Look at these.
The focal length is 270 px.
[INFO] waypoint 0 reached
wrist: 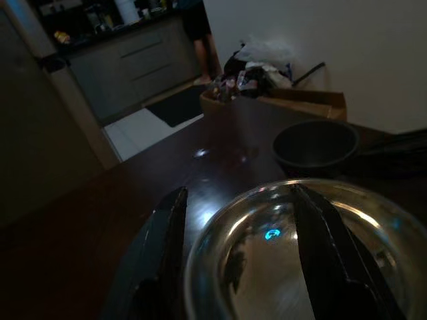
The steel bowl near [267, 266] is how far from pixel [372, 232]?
Somewhere around 0.101 m.

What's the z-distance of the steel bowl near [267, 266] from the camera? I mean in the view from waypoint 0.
Around 0.263 m.

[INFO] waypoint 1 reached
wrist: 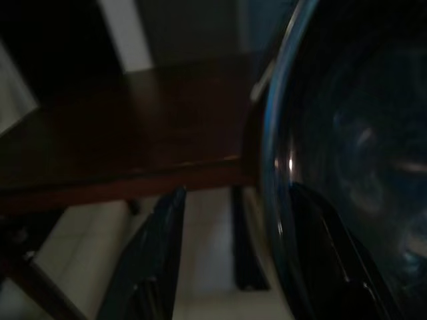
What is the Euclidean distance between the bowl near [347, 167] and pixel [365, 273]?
Somewhere around 0.073 m.

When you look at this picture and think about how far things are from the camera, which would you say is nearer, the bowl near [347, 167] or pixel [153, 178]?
The nearer one is the bowl near [347, 167].

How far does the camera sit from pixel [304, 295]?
The camera is 0.082 m from pixel [304, 295].

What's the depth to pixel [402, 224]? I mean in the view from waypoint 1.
The camera is 0.131 m from pixel [402, 224].

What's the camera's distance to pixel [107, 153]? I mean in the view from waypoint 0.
0.951 m or so.

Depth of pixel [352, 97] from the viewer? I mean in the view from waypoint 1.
The camera is 0.127 m from pixel [352, 97].

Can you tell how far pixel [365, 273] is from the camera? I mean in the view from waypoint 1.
Pixel [365, 273] sits about 0.068 m away.

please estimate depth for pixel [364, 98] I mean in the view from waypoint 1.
Around 0.128 m.

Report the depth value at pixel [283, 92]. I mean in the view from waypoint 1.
Maybe 0.085 m.

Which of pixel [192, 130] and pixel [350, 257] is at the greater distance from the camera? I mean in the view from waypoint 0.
Pixel [192, 130] is more distant.

